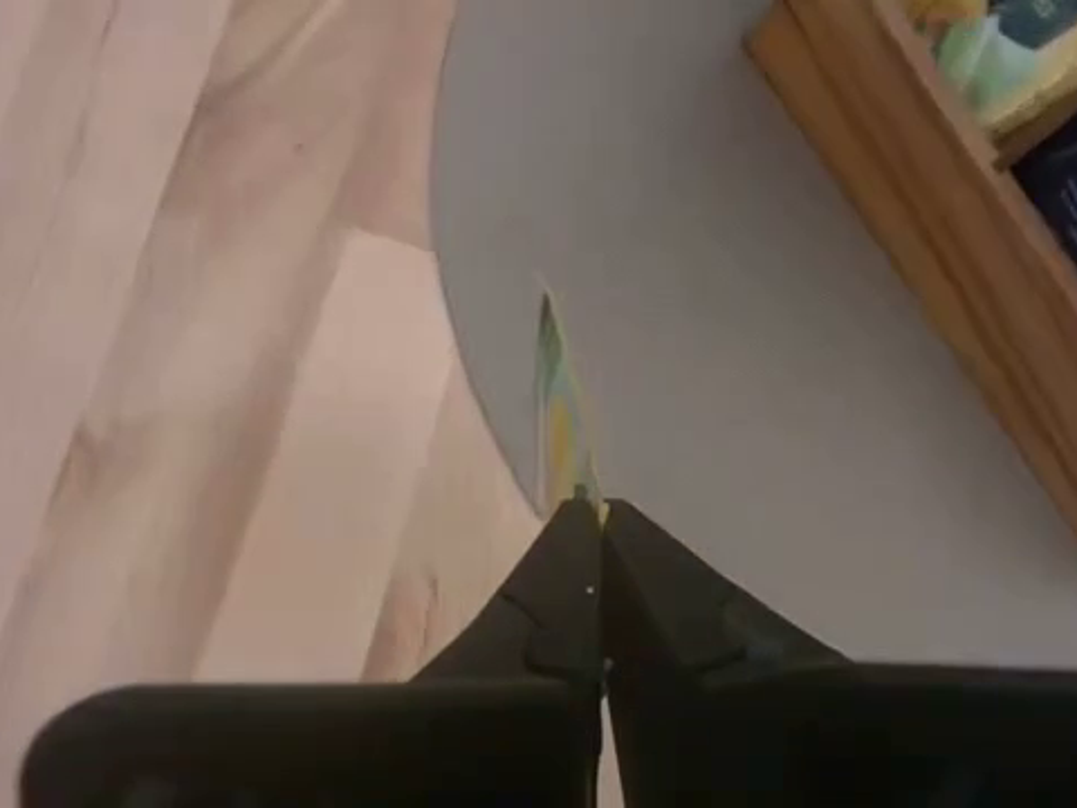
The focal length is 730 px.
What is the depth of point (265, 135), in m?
0.214
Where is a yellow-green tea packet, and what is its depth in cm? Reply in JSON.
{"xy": [1022, 52], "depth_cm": 21.9}
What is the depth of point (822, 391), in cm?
24.4
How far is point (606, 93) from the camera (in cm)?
23.8
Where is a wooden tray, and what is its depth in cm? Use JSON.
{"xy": [838, 48], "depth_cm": 22.2}
